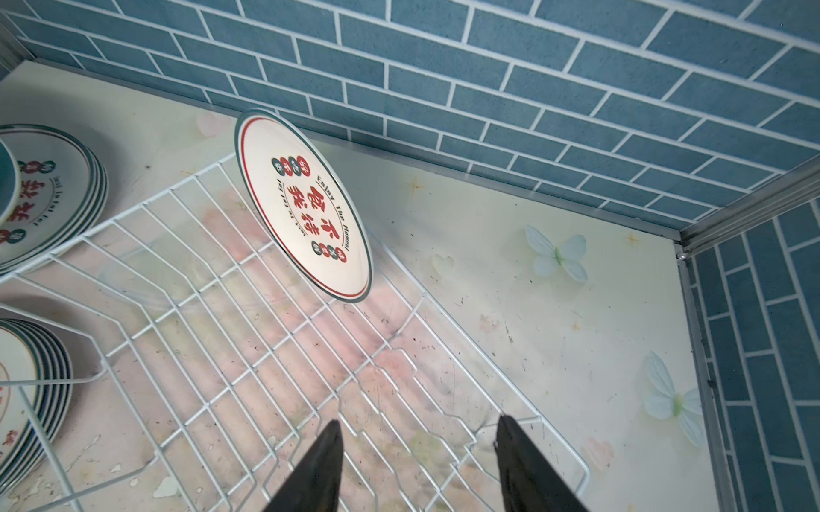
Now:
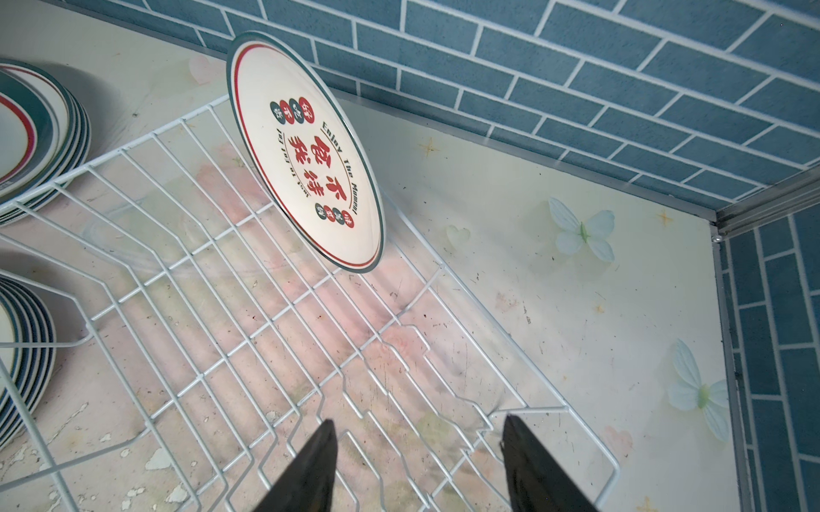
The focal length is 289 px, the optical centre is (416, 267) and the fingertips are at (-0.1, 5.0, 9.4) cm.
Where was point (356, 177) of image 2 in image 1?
[347, 220]
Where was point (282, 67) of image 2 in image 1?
[281, 134]
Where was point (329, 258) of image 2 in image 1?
[324, 290]
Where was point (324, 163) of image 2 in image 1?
[319, 208]
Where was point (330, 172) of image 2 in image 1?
[325, 215]
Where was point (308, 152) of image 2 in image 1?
[304, 199]
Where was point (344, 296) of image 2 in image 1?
[338, 324]
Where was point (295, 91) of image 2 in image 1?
[293, 151]
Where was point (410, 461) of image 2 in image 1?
[403, 479]
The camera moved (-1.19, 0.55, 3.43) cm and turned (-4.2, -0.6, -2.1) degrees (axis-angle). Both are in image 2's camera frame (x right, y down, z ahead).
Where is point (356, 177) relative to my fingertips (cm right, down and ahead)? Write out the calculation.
Same point in image 1: (347, 220)
Lens distortion: small, but non-square pixels can throw off triangulation
Depth by eye ≈ 24.1 cm
Right of the camera ≈ -5.0 cm
Down from the camera ≈ -7.1 cm
Offset = (right, down, depth) - fingertips = (-5.0, -7.1, 24.1) - (-0.1, 5.0, 9.4) = (-4.9, -12.1, 14.7) cm
Would the fingertips close on that exact spot? no
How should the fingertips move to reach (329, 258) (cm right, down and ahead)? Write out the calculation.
Same point in image 1: (324, 290)
Lens distortion: small
Corrected for the turn = (324, 290) rotated by (4.2, 0.6, 2.1) degrees = (327, 265)
Parallax in y = 265 - 258 = 7 px, too small to triangulate
Depth by eye ≈ 33.2 cm
Right of the camera = (x - centre x) · depth / focal length = (329 - 416) · 33.2 / 289 = -10.0 cm
Down from the camera = (y - centre y) · depth / focal length = (258 - 267) · 33.2 / 289 = -1.0 cm
Offset = (right, down, depth) - fingertips = (-10.0, -1.0, 33.2) - (-0.1, 5.0, 9.4) = (-9.9, -6.0, 23.8) cm
Would the fingertips close on that exact spot? no
